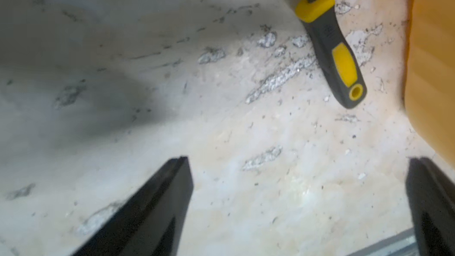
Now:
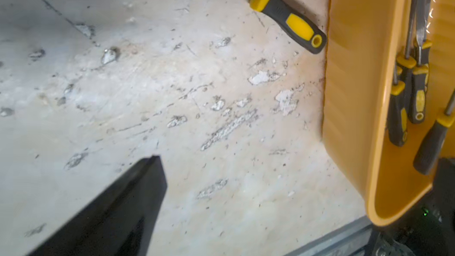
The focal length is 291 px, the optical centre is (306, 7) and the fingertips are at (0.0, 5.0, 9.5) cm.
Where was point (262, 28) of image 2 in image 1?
out of view
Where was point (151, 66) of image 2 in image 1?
out of view
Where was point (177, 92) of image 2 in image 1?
[210, 11]
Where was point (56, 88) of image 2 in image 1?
out of view
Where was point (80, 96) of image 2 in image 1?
out of view
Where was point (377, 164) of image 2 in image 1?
out of view
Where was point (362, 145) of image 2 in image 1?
out of view
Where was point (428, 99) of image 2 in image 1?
out of view
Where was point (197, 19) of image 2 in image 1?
out of view
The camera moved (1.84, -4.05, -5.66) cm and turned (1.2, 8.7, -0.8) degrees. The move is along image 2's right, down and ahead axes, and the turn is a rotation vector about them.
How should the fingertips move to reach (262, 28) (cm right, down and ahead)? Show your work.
Match in image 1: out of view, so can't triangulate
Estimated depth ≈ 18.1 cm
Right of the camera = (x − centre x) × depth / focal length = (262 − 306) × 18.1 / 291 = -2.7 cm
Down from the camera = (y − centre y) × depth / focal length = (28 − 7) × 18.1 / 291 = 1.3 cm
Offset = (right, down, depth) − fingertips = (-2.7, 1.3, 18.1) − (0.0, 5.0, 9.5) = (-2.7, -3.7, 8.6) cm
Is that point where the fingertips would close? no
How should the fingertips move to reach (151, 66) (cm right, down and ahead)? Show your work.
Match in image 1: out of view, so can't triangulate
Estimated depth ≈ 14.6 cm
Right of the camera ≈ -7.8 cm
Down from the camera ≈ 2.8 cm
Offset = (right, down, depth) − fingertips = (-7.8, 2.8, 14.6) − (0.0, 5.0, 9.5) = (-7.8, -2.2, 5.1) cm
Is that point where the fingertips would close? no
